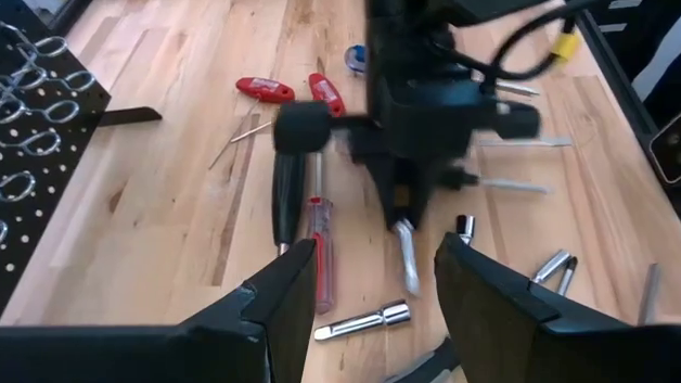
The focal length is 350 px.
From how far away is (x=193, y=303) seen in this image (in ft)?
0.930

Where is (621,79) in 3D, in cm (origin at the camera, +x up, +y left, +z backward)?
(11.3, -28.4, -34.9)

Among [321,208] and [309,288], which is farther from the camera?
[321,208]

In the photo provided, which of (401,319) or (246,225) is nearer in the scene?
(401,319)

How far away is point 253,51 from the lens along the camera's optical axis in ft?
1.507

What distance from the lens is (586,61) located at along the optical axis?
0.370 metres

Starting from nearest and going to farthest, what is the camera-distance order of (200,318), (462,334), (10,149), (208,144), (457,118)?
(200,318) < (462,334) < (457,118) < (10,149) < (208,144)

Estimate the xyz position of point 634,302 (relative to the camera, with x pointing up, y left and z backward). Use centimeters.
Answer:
(-7.7, -20.5, -23.9)

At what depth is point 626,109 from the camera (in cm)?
32.9

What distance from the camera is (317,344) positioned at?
253 millimetres

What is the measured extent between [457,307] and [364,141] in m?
0.172

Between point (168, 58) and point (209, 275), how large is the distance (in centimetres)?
33.4

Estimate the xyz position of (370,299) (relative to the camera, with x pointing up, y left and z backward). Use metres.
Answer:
(-0.082, -0.023, -0.266)

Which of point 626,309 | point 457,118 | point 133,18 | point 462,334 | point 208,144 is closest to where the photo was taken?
point 462,334

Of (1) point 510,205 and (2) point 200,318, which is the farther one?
(1) point 510,205

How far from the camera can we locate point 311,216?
29.2 cm

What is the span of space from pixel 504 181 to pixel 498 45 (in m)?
0.193

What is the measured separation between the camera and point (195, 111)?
0.411 metres

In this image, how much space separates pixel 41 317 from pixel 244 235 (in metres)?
0.181

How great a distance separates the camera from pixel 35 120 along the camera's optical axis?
1.006 ft

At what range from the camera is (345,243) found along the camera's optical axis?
0.294m

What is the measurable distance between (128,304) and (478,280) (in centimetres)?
30.6

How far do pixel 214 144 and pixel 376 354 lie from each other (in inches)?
10.45
